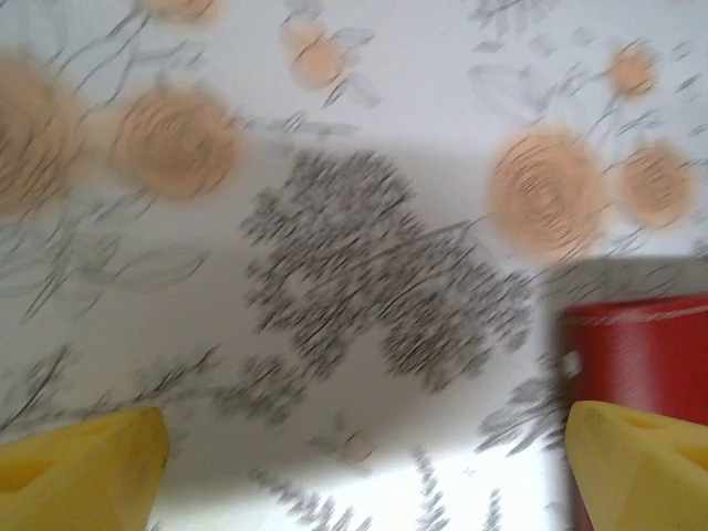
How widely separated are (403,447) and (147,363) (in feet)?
0.228

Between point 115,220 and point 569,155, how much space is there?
0.130m

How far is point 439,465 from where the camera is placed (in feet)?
0.392

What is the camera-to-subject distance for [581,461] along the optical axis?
8.8 cm

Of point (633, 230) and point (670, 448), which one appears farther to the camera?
point (633, 230)

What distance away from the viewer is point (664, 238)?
14.1 centimetres

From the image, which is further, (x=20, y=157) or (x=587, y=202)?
(x=587, y=202)

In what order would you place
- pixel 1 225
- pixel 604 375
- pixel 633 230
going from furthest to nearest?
pixel 633 230 > pixel 604 375 > pixel 1 225

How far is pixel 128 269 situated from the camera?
10.2cm

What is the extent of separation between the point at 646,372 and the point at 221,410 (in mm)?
112

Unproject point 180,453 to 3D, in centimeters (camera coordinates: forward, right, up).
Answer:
(10.4, -4.3, -4.5)

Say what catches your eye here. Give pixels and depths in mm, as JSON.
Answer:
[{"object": "holder", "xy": [642, 354], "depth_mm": 115}]

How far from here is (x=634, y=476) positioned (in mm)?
72

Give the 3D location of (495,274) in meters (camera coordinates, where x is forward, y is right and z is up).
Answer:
(0.126, 0.040, -0.003)

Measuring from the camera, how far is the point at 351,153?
0.382 feet

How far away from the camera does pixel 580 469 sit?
3.49 inches

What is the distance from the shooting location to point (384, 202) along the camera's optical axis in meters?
0.118

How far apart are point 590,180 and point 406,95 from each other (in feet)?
0.212
